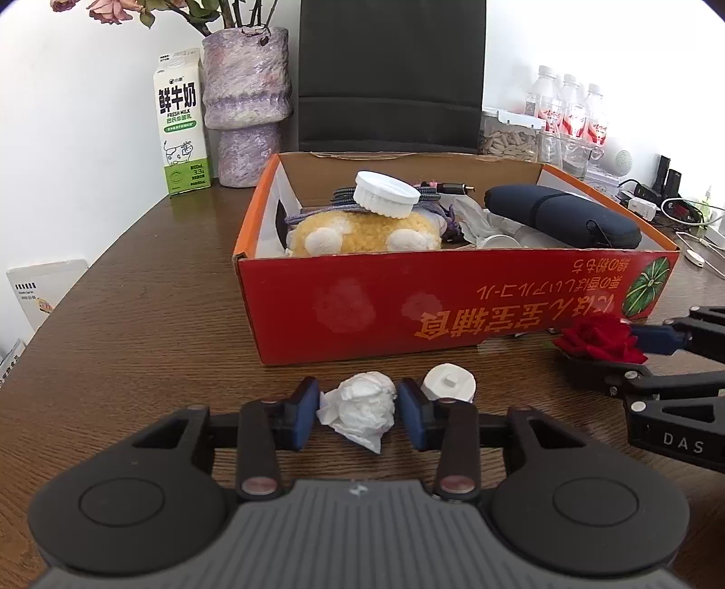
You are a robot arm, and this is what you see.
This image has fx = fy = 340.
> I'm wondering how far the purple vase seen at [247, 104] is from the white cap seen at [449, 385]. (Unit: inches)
16.5 in
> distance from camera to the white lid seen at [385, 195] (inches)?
7.3 in
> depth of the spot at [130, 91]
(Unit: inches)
16.5 in
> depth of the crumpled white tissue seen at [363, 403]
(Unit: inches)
5.5 in
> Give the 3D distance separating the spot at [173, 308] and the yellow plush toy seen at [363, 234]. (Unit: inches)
6.0 in
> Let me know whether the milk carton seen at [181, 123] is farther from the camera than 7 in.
yep
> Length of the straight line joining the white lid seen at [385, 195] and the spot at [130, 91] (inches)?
23.3 in
